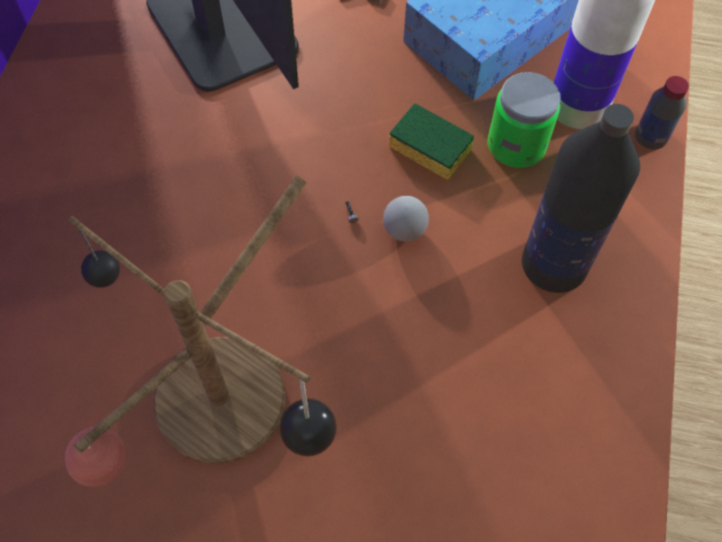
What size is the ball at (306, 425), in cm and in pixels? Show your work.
Physical span ≈ 5.5 cm
Endpoints: (287, 407), (328, 447)
Apparent span = √((328 − 287)² + (447 − 407)²) = 57 px
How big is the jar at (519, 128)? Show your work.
Physical span ≈ 12.8 cm
Endpoints: (508, 164), (538, 74)
Apparent span = √((538 − 508)² + (164 − 74)²) = 95 px
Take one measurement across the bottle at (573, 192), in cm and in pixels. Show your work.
Physical span ≈ 8.4 cm
Endpoints: (549, 180), (617, 214)
Apparent span = √((617 − 549)² + (214 − 180)²) = 76 px
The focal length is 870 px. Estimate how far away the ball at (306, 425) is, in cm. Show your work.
Distance from the camera = focal length × physical span ÷ apparent span = 870 × 5.5 ÷ 57 = 83.9 cm
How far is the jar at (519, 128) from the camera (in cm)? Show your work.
Distance from the camera = focal length × physical span ÷ apparent span = 870 × 12.8 ÷ 95 = 117.2 cm
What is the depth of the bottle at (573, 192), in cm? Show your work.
Distance from the camera = focal length × physical span ÷ apparent span = 870 × 8.4 ÷ 76 = 96.2 cm
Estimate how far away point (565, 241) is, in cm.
101.6
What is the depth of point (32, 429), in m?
1.037
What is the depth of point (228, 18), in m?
1.328
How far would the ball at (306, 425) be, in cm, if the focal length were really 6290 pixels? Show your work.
Distance from the camera = focal length × physical span ÷ apparent span = 6290 × 5.5 ÷ 57 = 606.9 cm
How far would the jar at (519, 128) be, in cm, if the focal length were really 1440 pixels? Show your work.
Distance from the camera = focal length × physical span ÷ apparent span = 1440 × 12.8 ÷ 95 = 194.0 cm
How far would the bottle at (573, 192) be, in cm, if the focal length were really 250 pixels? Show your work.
Distance from the camera = focal length × physical span ÷ apparent span = 250 × 8.4 ÷ 76 = 27.6 cm
